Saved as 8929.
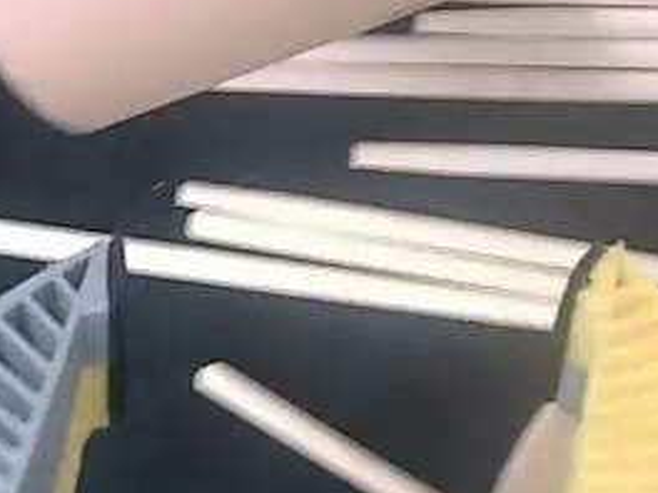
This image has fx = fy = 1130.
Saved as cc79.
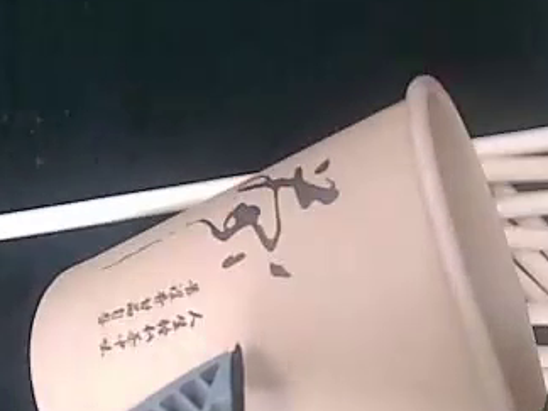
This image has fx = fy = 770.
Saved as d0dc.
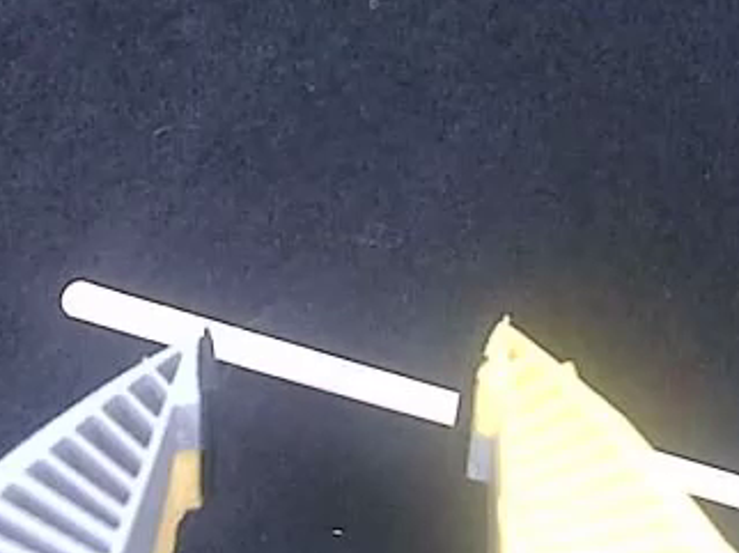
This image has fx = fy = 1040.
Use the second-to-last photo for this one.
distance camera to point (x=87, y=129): 18.1 centimeters
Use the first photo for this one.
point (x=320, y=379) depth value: 22.7 centimeters
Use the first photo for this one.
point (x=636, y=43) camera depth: 21.8 centimeters
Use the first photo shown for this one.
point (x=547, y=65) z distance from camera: 21.8 centimeters
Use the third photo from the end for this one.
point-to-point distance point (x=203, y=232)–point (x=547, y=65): 7.3 centimeters
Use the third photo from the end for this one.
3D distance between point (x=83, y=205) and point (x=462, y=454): 8.9 centimeters
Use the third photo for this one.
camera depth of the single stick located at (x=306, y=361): 17.1 centimeters
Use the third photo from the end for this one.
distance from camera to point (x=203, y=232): 22.1 centimeters
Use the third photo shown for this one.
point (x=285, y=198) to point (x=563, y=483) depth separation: 6.6 centimeters
